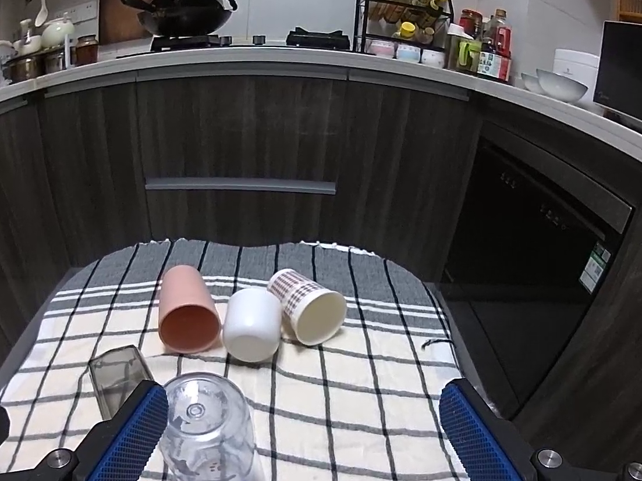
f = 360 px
How far should the jaws open to grab the white cup at 254,310? Answer in a sentence.

I'd estimate 6.2 cm.

Which is closer: the dishwasher, the white cup at 254,310? Tell me briefly.

Should be the white cup.

Next, the distance between the white cup at 254,310 and the dishwasher at 538,234. Tell me briefly.

Roughly 63.7 cm in a straight line.

